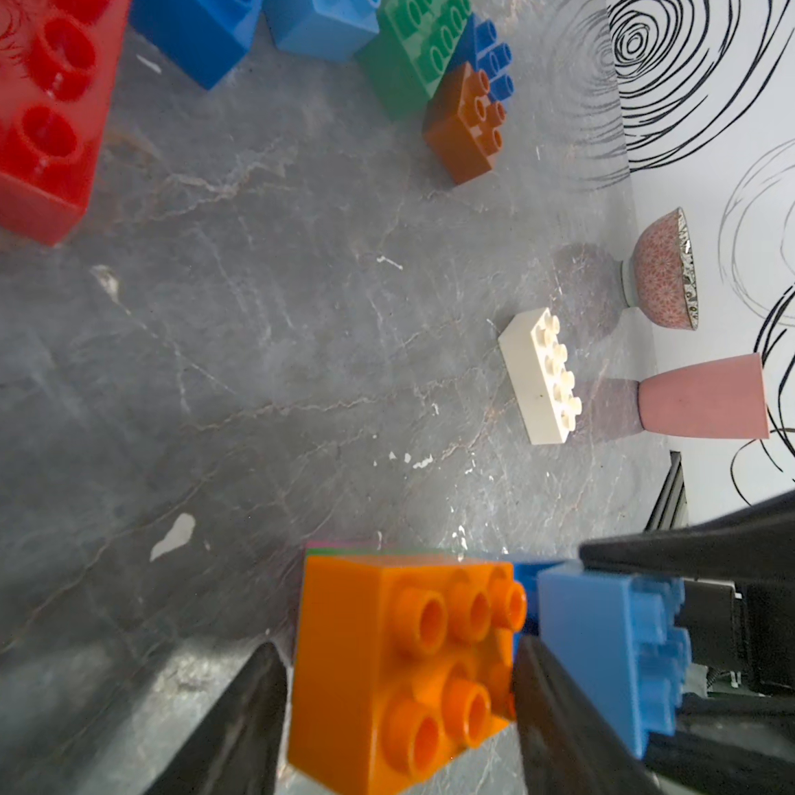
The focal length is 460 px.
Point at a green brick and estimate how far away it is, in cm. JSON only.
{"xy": [419, 42], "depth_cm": 17.3}
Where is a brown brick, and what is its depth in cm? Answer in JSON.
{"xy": [464, 118], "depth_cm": 19.7}
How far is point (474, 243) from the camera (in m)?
0.233
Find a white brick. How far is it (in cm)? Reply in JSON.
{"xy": [544, 377], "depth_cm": 23.9}
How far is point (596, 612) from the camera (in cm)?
9.9
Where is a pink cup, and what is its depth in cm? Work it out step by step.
Position in the image: (705, 397)
Endpoints: (696, 364), (706, 438)
Apparent span = sqrt((706 - 696)**2 + (438 - 364)**2) = 75 px
Real span ~ 7.0 cm
Depth = focal length * real span / apparent span = 460 * 7.0 / 75 = 42.9 cm
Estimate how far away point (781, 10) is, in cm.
51.4
